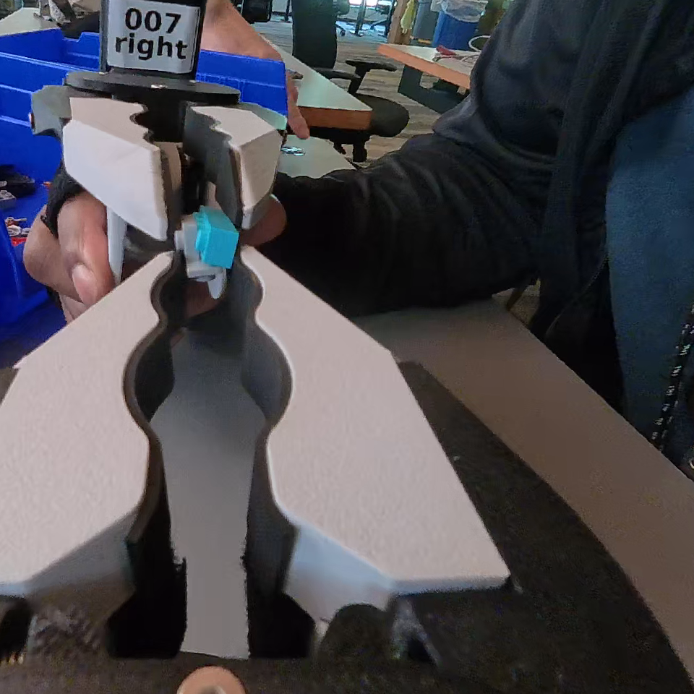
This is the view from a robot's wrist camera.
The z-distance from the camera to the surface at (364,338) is 4.1 in.
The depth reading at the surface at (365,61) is 108.4 in.
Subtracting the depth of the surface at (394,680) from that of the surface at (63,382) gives 1.1 in.
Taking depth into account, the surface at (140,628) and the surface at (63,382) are 5.4 in apart.
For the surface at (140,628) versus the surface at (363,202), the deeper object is the surface at (363,202).
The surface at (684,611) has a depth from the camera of 10.4 in.
